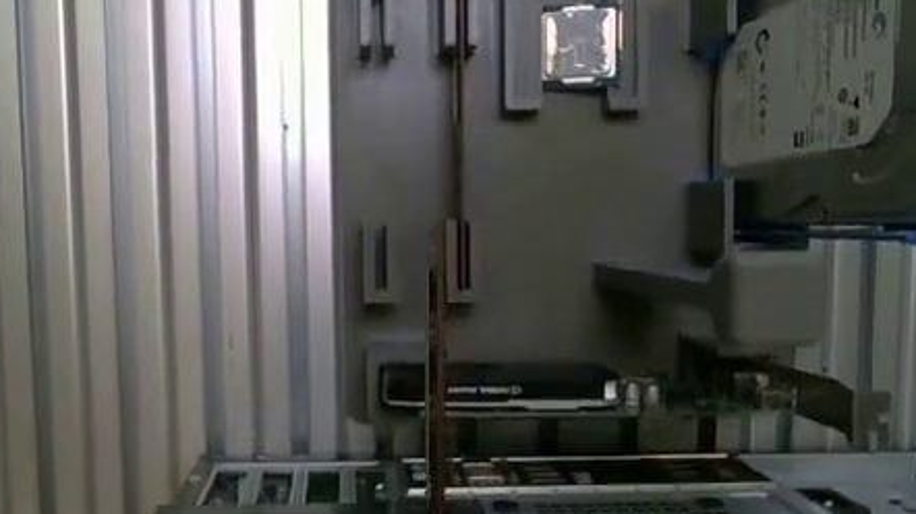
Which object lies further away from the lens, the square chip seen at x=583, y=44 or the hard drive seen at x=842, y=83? square chip
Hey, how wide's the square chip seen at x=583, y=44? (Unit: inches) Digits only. 1.3
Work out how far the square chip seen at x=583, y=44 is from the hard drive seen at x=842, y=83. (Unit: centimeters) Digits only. 11.4
